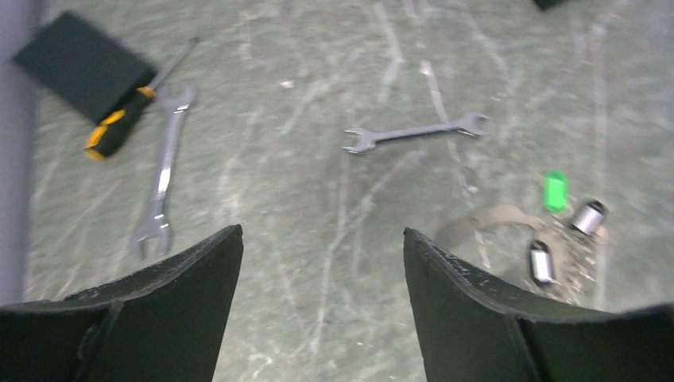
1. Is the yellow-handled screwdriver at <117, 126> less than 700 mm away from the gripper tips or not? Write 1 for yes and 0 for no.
1
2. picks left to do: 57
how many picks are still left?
57 picks
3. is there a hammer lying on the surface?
no, there's no hammer in view.
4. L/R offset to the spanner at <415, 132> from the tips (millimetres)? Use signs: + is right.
+98
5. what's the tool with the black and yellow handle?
a screwdriver
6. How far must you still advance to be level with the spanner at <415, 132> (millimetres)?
234
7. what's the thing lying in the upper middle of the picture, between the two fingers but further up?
it's a silver double open-ended wrench.
